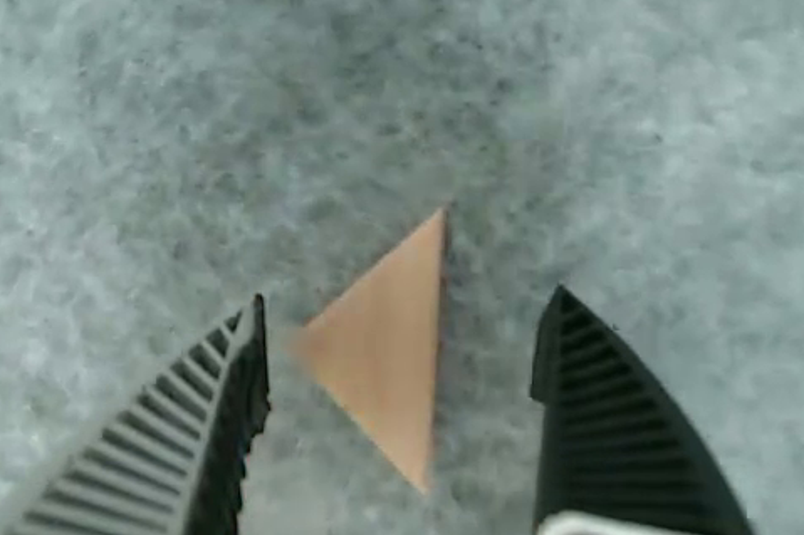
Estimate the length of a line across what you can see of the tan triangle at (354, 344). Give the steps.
True size ~ 2.6 cm
Edge pixels: (291, 341), (437, 350)
Size in pixels = sqrt((437 - 291)**2 + (350 - 341)**2) = 146 px
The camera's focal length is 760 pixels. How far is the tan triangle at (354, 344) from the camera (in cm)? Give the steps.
Depth = focal length * true size / size in pixels = 760 * 2.6 / 146 = 13.5 cm
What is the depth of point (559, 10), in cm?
13.0
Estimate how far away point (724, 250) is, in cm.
12.9
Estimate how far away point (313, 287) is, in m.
0.135
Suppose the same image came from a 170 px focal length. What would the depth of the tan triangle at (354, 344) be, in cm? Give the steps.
Depth = focal length * true size / size in pixels = 170 * 2.6 / 146 = 3.0 cm
